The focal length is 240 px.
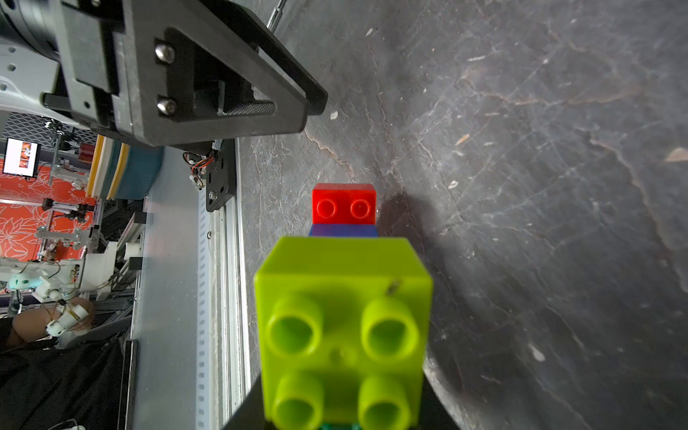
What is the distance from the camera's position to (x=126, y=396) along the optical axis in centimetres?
48.3

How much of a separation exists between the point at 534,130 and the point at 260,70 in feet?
0.394

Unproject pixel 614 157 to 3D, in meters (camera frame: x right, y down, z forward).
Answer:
(0.097, -0.017, 0.084)

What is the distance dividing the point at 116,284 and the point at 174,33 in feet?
2.779

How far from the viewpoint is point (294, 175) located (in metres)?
0.214

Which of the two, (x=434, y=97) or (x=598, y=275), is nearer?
(x=598, y=275)

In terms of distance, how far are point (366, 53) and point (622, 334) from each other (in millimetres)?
185

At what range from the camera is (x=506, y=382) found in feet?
0.315

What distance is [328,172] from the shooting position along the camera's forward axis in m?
0.184

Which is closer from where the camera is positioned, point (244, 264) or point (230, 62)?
point (230, 62)

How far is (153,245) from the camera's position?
548 mm

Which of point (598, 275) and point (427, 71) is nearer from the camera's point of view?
point (598, 275)

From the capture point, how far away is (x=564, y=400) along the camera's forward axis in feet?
0.278

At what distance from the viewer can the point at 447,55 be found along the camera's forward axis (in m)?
0.131

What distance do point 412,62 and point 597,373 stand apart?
0.508ft

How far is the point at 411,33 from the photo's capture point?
0.149 meters

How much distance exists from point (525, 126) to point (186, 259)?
1.427ft

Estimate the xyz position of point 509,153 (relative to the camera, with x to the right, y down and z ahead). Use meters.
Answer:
(0.075, -0.023, 0.106)

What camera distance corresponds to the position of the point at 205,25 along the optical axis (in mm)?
98

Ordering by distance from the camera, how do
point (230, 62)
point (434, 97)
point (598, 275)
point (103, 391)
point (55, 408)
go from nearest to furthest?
point (598, 275)
point (230, 62)
point (434, 97)
point (55, 408)
point (103, 391)

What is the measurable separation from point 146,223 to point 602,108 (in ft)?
2.695

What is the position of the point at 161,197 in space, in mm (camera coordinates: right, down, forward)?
(-409, -24, 557)

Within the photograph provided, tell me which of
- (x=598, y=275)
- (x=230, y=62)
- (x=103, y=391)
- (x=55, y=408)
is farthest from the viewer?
(x=103, y=391)
